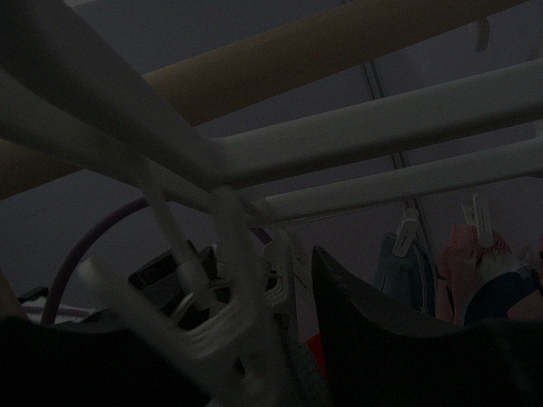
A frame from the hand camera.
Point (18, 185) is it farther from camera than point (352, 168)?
no
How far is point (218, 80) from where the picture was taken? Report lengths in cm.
14.0 cm
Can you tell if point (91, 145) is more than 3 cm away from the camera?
yes
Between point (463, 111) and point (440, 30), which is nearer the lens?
point (463, 111)
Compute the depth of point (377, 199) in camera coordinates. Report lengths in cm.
15.8 cm
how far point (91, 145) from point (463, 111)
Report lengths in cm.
8.5 cm
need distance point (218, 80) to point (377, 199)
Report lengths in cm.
9.0 cm
